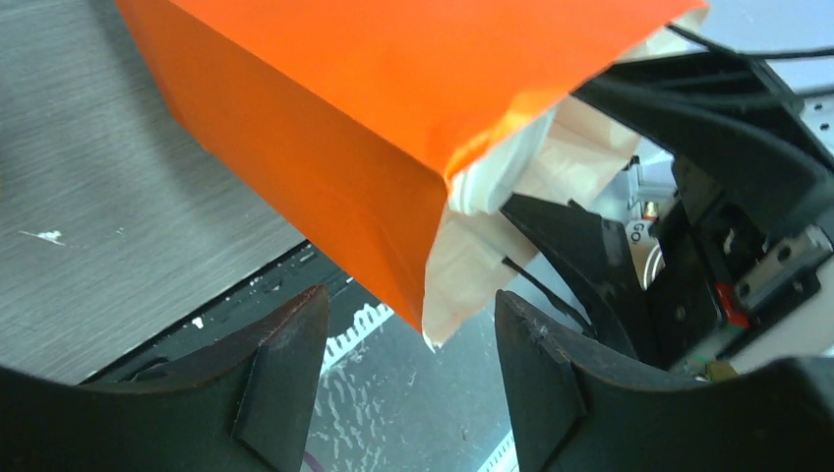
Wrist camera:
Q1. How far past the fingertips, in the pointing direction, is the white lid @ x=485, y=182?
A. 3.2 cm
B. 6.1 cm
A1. B

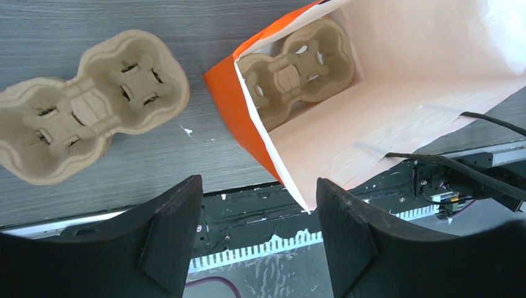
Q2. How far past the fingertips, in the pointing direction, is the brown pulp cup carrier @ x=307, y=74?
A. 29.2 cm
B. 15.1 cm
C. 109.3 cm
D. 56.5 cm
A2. A

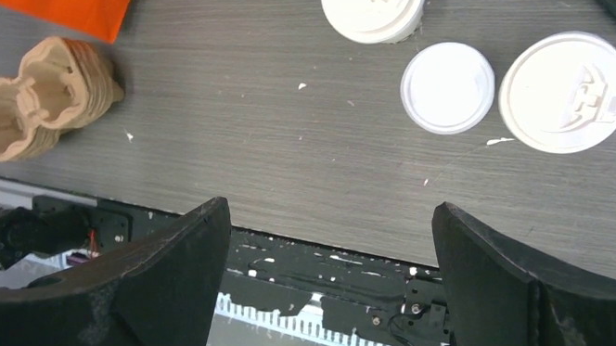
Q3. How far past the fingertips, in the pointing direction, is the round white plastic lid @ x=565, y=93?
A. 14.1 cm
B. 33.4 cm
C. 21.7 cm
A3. A

